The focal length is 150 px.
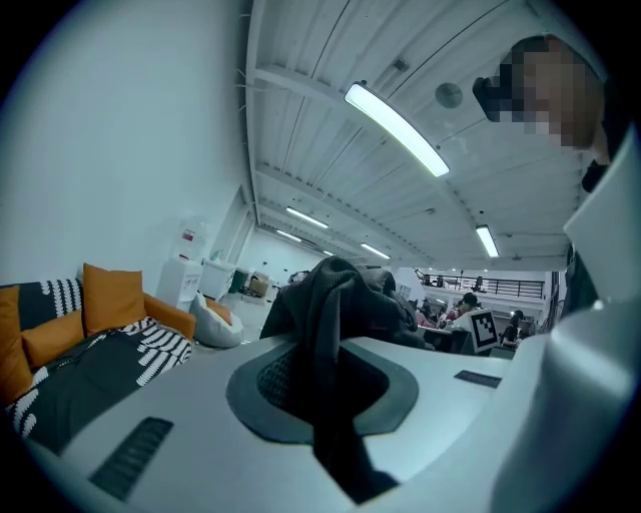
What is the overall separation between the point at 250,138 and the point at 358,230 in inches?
138.00

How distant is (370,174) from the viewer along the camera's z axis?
212.2 centimetres

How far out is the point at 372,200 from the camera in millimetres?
2751

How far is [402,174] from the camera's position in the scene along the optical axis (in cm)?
185.1

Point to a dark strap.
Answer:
(327, 400)

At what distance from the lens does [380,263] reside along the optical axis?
16.007ft

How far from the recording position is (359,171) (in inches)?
84.24

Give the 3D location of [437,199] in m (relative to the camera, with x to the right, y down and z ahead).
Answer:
(1.926, -0.928, 1.958)

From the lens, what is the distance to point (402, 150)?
4.466 feet

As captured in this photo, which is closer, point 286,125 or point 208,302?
point 286,125

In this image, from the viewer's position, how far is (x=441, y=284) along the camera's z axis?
4.68 meters

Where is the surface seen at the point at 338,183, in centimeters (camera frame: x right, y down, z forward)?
(40.2, -138.1, 263.9)

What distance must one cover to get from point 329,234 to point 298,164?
98.54 inches

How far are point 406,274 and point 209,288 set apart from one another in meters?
5.80

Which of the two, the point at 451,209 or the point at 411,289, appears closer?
the point at 451,209

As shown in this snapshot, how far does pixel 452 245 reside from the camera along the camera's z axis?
296.6cm

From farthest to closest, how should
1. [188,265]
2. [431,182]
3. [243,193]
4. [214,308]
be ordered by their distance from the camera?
[243,193] > [214,308] > [431,182] > [188,265]

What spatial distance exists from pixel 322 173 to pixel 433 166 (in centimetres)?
181.8
